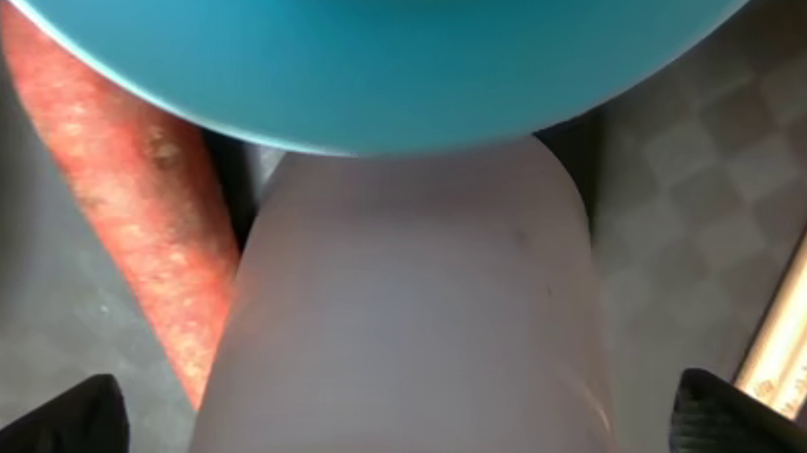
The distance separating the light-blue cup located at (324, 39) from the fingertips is 6.0 cm.
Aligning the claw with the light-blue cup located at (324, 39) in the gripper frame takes 0.9 cm left and 5.0 cm up.
